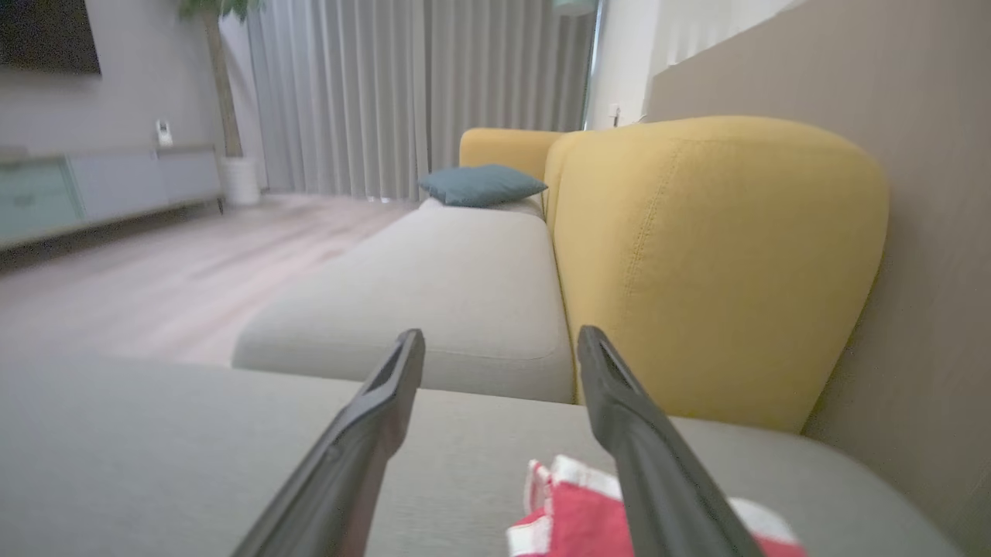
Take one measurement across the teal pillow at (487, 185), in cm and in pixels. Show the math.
True span ≈ 50.6 cm
Edge pixels: (426, 190), (540, 181)
Span in pixels = √((540 − 426)² + (190 − 181)²) = 114 px
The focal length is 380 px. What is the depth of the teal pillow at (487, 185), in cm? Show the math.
Depth = focal length × true span / span in pixels = 380 × 50.6 / 114 = 168.7 cm
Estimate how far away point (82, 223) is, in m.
1.830
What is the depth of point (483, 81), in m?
3.261
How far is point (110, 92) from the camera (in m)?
2.136
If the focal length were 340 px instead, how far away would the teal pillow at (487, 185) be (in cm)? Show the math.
Depth = focal length × true span / span in pixels = 340 × 50.6 / 114 = 150.9 cm
